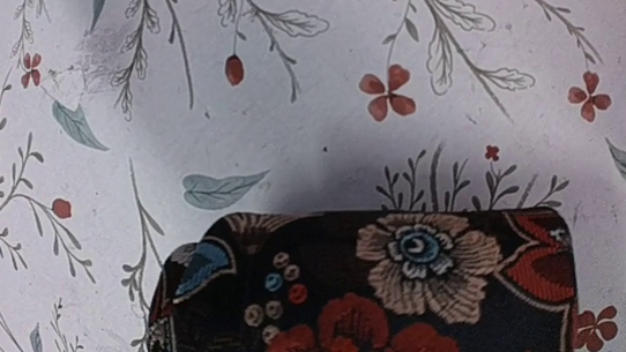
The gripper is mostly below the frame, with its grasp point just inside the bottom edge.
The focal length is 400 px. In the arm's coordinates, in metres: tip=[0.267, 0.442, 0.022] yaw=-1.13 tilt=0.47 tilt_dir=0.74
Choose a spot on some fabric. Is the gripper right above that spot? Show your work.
Fabric: at (337, 313)
Where the gripper would land: (355, 325)
Gap right in the picture ≈ 0.004 m
Gap up in the picture ≈ 0.027 m
Picture right, in the arm's axes = (cos(yaw), sin(yaw)) = (cos(-1.13), sin(-1.13)) = (0.427, -0.904)
Picture up, in the arm's axes = (-sin(yaw), cos(yaw)) = (0.904, 0.427)
Move = gap right × picture right + gap up × picture up = 0.004 × (0.427, -0.904) + 0.027 × (0.904, 0.427) = (0.026, 0.008) m
Target = tip + move = (0.267, 0.442) + (0.026, 0.008) = (0.293, 0.450) m
Distance to move = √(0.026² + 0.008²) = 0.027 m
Lined up (within 0.02 m)? 0.027 ≥ 0.02, so no
